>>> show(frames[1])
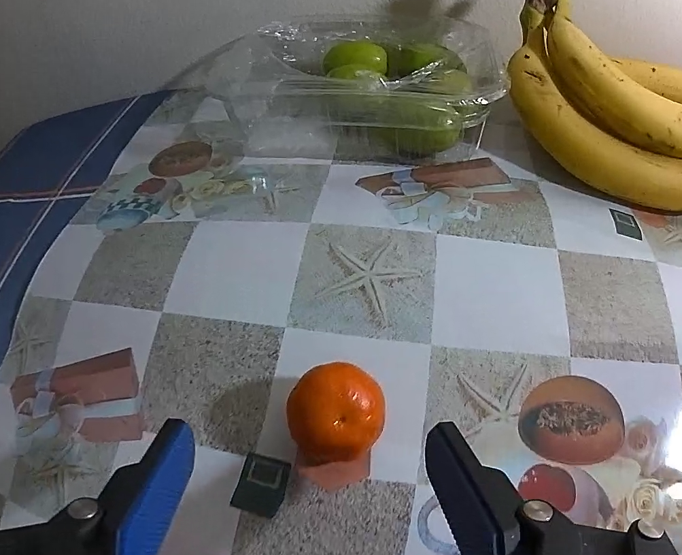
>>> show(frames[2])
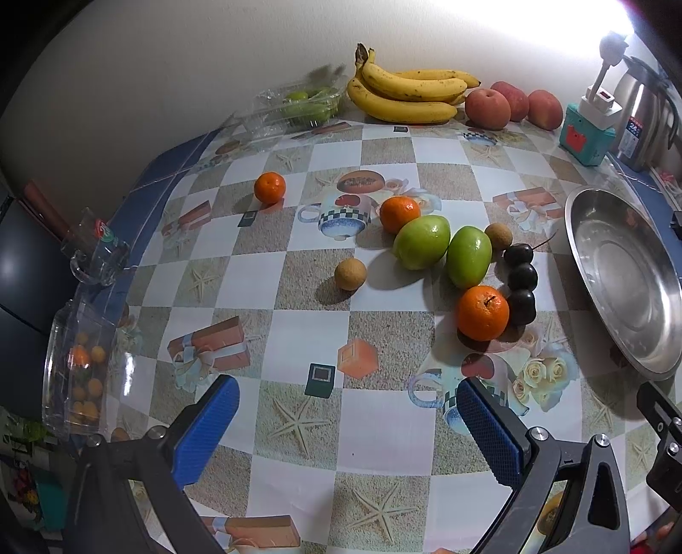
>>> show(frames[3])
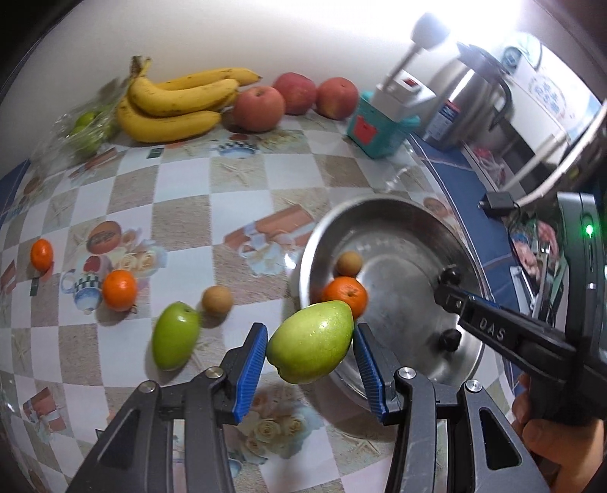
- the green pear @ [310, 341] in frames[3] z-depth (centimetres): 10
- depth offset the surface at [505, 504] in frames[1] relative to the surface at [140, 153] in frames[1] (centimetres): -23
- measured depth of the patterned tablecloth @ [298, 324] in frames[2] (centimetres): 21
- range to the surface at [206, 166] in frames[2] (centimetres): 37
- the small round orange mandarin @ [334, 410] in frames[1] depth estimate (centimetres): 14
